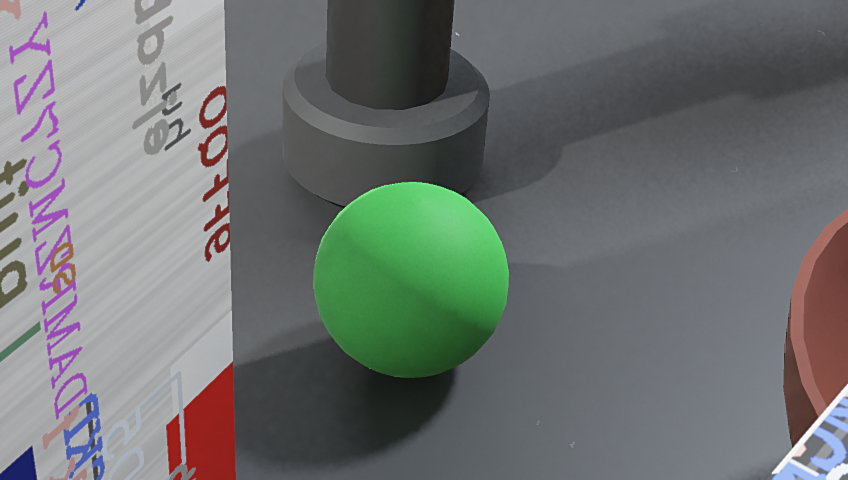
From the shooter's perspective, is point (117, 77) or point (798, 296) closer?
point (117, 77)

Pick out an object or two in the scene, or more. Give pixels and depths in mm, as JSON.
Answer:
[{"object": "ball", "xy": [411, 279], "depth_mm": 392}]

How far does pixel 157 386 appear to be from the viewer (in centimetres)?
33.4

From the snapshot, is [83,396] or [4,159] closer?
[4,159]

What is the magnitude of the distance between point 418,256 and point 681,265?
0.124 meters

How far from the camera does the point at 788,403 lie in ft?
1.106

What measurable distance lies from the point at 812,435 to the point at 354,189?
299mm

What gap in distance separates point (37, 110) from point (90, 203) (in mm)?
30

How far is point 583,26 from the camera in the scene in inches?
24.01

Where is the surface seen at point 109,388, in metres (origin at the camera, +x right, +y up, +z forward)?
(-0.069, -0.032, 0.315)

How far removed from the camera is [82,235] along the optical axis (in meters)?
0.286

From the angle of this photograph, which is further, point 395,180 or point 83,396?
point 395,180

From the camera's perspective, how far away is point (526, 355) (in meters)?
0.440

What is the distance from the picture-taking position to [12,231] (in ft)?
0.873

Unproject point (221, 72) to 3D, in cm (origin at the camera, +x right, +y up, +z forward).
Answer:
(-4.4, 3.6, 31.2)

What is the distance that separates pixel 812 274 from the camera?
35.7 cm

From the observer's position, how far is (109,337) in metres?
0.308

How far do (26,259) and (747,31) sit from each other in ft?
1.356
